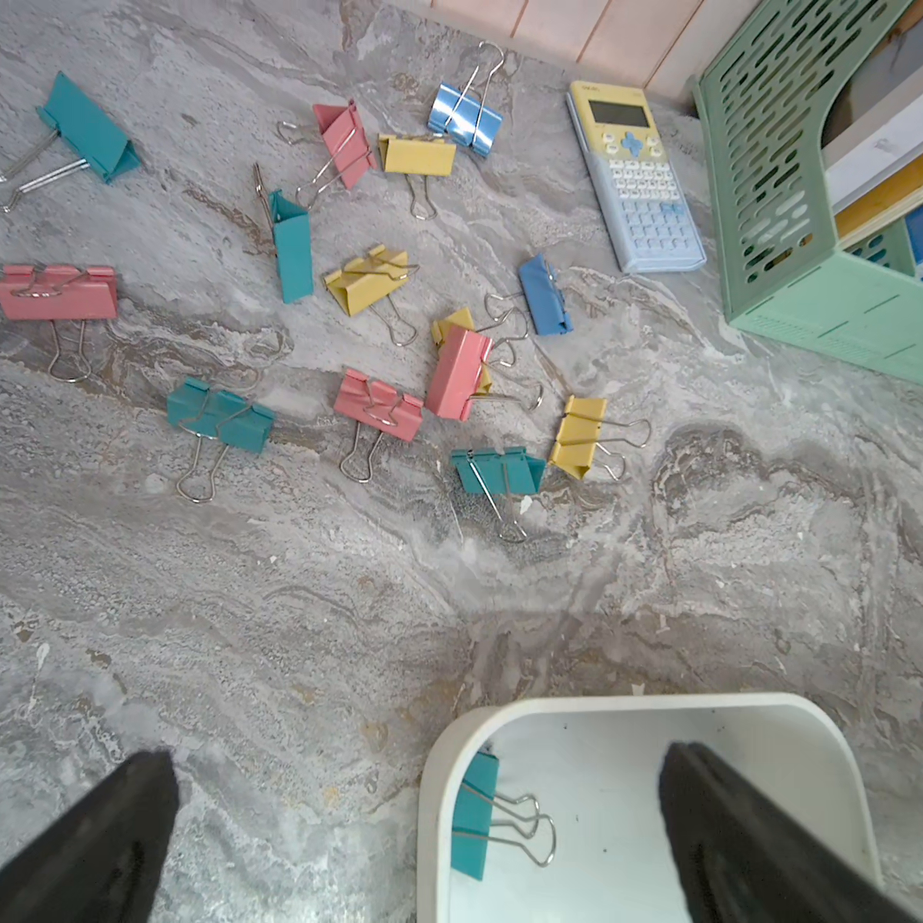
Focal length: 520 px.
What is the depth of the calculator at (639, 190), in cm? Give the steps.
Actual size ≈ 16.2 cm
Endpoints: (605, 84), (666, 272)
Apparent size = √((666 − 605)² + (272 − 84)²) = 198 px
Distance = focal length × actual size / apparent size = 520 × 16.2 / 198 = 42.5 cm
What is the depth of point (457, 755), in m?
0.224
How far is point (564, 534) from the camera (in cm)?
33.4
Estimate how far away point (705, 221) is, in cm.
45.3
